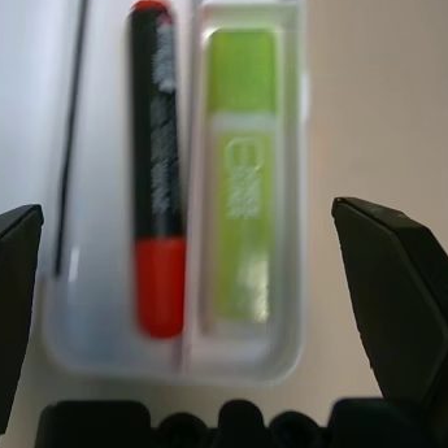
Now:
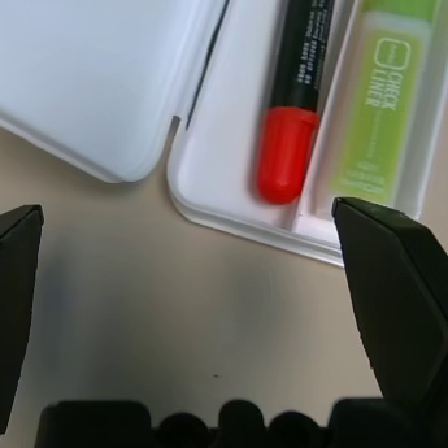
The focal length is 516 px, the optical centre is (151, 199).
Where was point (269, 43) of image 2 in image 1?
[124, 164]
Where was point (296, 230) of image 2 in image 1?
[191, 362]
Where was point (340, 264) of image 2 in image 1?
[242, 386]
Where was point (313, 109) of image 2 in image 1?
[179, 233]
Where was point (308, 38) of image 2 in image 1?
[157, 159]
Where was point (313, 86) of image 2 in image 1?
[174, 209]
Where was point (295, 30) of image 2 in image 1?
[143, 153]
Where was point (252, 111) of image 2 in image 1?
[121, 242]
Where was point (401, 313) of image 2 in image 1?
on the gripper
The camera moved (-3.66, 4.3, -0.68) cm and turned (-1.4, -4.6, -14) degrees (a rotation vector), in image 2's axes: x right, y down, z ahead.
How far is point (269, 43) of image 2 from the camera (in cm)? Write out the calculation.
Match in image 1: (124, 164)
Lens distortion: small
Without the rotation = (124, 164) rotated by (1.4, 4.6, 14) degrees = (176, 151)
Shift in y = 151 - 43 = 108 px
Pixels from centre = 151 - 199 = -48 px
Depth = (focal length * move down - pixels from centre * move ahead) / shift = (516 * 4.3 - (-48) * (-0.68)) / 108 = (2218.8 - 32.64) / 108 = 2186.16 / 108 = 20.2 cm
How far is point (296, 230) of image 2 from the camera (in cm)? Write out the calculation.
Match in image 1: (191, 362)
Lens distortion: small
Without the rotation = (191, 362) rotated by (1.4, 4.6, 14) degrees = (193, 359)
Shift in y = 359 - 230 = 129 px
Pixels from centre = 359 - 199 = 160 px
Depth = (focal length * move down - pixels from centre * move ahead) / shift = (516 * 4.3 - 160 * (-0.68)) / 129 = (2218.8 - (-108.8)) / 129 = 2327.6 / 129 = 18.0 cm
